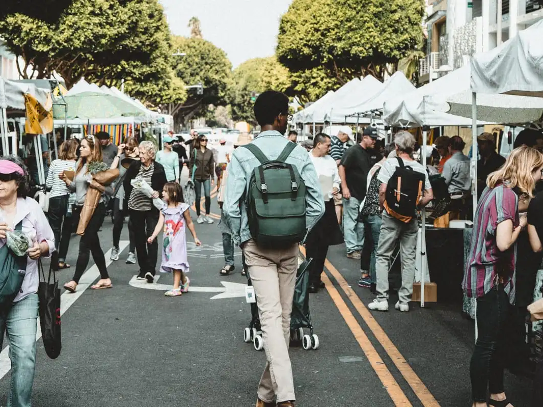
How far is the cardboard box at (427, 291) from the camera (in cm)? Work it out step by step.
Opposite edges: (412, 293), (437, 293)
Real size: about 27.4 cm
Apparent size = 437 - 412 = 25 px
Focal length: about 810 px
Distance from the camera = focal length * real size / apparent size = 810 * 27.4 / 25 = 887.8 cm
